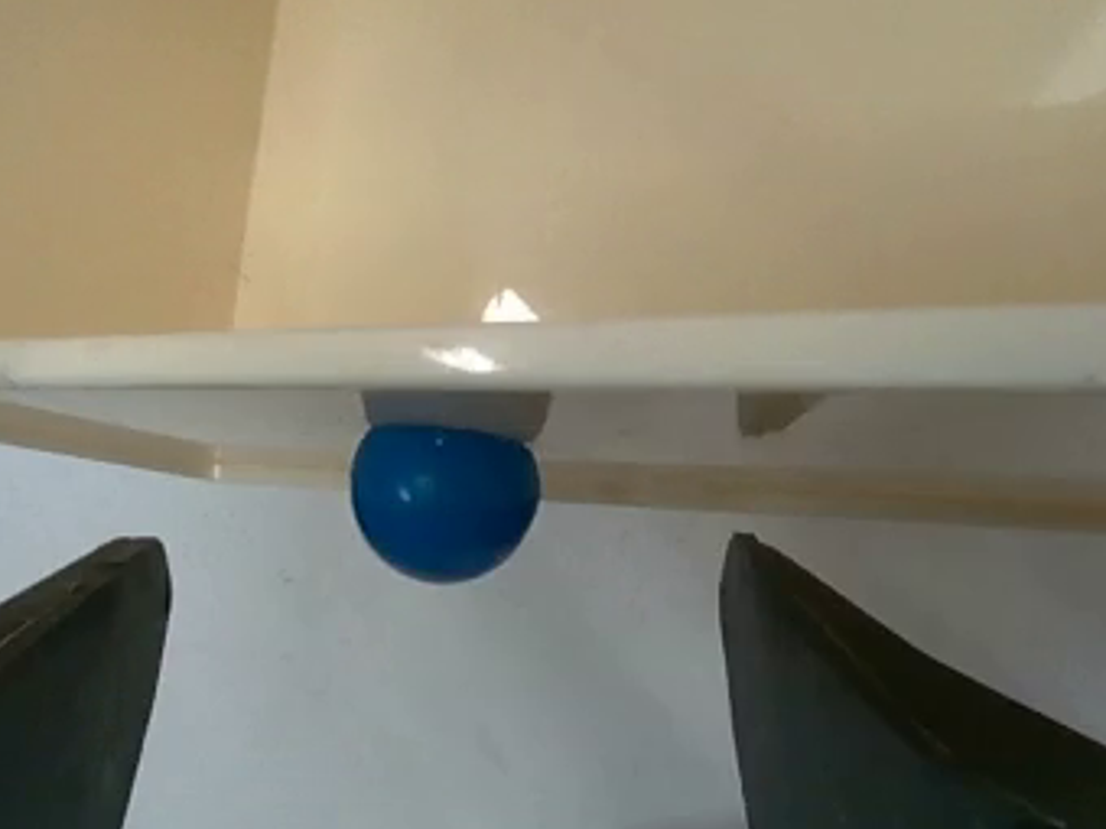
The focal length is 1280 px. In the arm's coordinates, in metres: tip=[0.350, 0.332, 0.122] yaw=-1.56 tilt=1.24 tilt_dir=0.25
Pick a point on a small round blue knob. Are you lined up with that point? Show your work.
Small round blue knob: pixel (447, 499)
Where the gripper would land if lowered straight down: (769, 653)
Error right in the image ≈ 0.018 m (measured parallel to the ground, though from here the point appears left of the landing spot)
Error up in the image ≈ 0.003 m
Image right, in the arm's axes = (cos(yaw), sin(yaw)) = (cos(-1.56), sin(-1.56)) = (0.011, -1.000)
Image up, in the arm's axes = (-sin(yaw), cos(yaw)) = (1.000, 0.011)
Move = error right × image right + error up × image up = 0.018 × (0.011, -1.000) + 0.003 × (1.000, 0.011) = (0.003, -0.018) m
New position = tip + move = (0.350, 0.332) + (0.003, -0.018) = (0.353, 0.314) m
Distance to move = √(0.003² + (-0.018)²) = 0.018 m
Lined up (within 0.02 m)? 0.018 < 0.02, so yes
